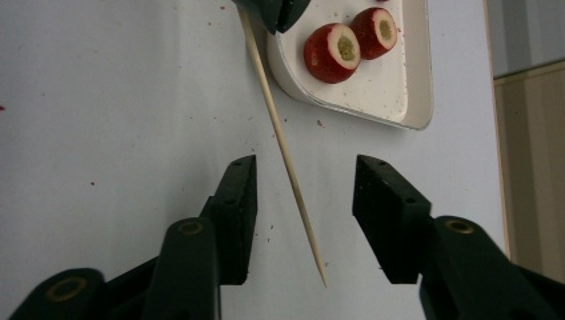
Prompt: Can you tell me if the round apple slice near (332, 56) is narrow enough for a gripper that opens to 2 inches?
Response: yep

Prompt: Please say which way the white tray near (385, 94) must be moved horizontally for it to be centred in this photo.
Response: left

